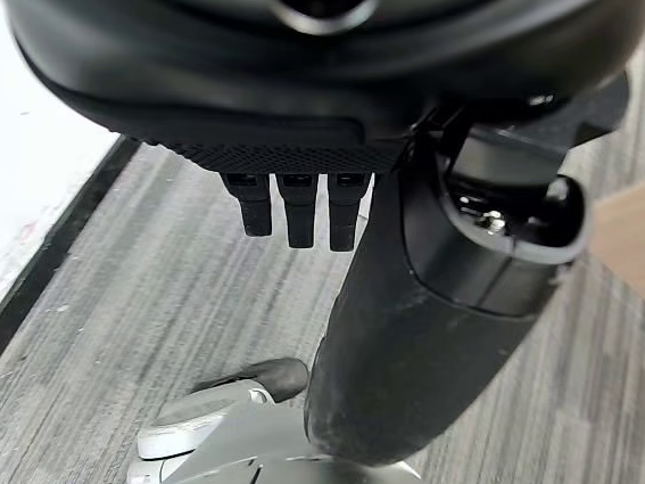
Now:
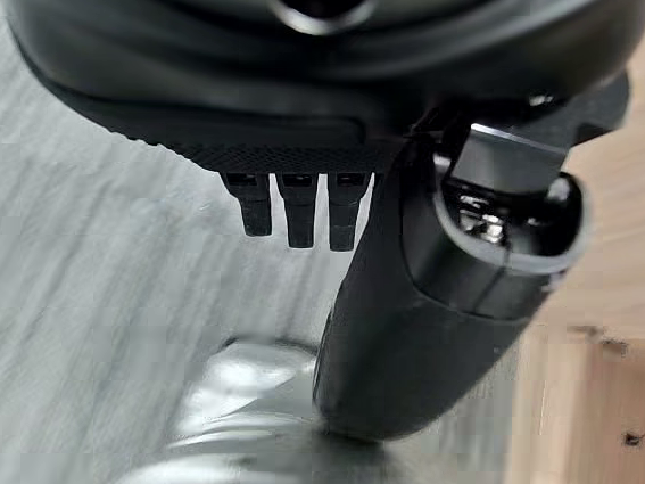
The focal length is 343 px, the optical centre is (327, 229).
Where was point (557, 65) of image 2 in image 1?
on the gripper
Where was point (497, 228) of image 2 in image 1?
on the gripper
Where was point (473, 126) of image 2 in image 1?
on the gripper
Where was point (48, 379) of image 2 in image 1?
[283, 342]
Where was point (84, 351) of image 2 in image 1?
[309, 322]
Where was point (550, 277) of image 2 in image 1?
on the gripper
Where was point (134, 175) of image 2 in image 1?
hidden
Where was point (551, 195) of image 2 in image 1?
on the gripper
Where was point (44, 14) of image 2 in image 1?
on the gripper
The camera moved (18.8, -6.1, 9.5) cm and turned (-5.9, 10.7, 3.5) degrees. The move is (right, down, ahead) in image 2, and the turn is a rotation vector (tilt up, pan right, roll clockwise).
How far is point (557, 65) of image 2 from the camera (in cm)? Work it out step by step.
In image 1: it moves with the camera, so can't triangulate
Estimated depth ≈ 4.5 cm
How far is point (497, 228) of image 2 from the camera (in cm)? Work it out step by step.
In image 1: it moves with the camera, so can't triangulate
Estimated depth ≈ 5.4 cm
